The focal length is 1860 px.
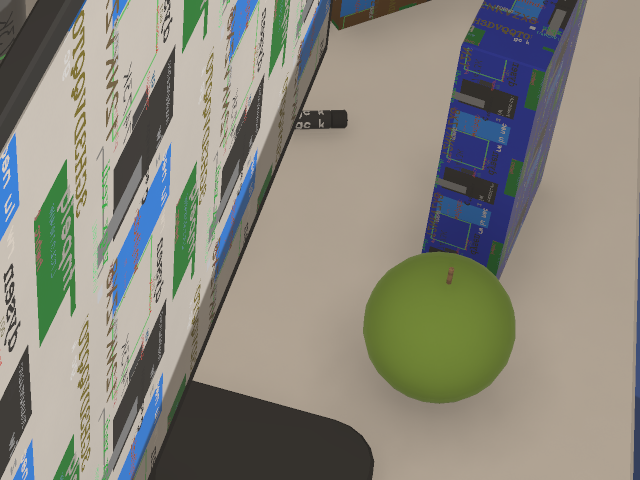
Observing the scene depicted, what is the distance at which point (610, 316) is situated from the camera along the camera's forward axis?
0.979 metres

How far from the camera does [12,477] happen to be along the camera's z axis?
0.539 meters

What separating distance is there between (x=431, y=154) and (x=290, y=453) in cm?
22.8

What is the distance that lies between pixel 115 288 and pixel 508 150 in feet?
1.094

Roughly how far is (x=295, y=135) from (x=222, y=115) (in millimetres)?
334

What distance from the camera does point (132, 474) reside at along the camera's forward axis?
28.49 inches

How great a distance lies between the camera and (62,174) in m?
0.506

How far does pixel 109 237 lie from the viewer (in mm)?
580

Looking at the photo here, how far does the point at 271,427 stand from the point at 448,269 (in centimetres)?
11.5

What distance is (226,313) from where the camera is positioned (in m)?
0.959

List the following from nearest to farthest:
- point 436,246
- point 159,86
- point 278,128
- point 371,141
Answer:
point 159,86, point 278,128, point 436,246, point 371,141

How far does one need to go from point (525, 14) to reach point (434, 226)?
0.131 metres

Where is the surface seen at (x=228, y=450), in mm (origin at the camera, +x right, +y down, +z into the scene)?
(-44, 101, 891)

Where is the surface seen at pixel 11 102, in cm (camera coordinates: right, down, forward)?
(-7.4, -3.3, 44.6)

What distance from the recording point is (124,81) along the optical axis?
547 millimetres

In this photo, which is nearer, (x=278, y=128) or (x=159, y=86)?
(x=159, y=86)

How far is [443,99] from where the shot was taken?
42.36 inches

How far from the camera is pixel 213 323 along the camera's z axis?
824 mm

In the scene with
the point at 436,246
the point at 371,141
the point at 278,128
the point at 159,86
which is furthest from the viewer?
the point at 371,141

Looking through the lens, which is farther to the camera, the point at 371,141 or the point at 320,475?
the point at 371,141

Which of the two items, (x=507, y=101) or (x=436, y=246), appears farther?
(x=436, y=246)

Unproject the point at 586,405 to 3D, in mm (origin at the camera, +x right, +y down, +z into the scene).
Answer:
(134, 83, 939)

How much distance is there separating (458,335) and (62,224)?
392 mm
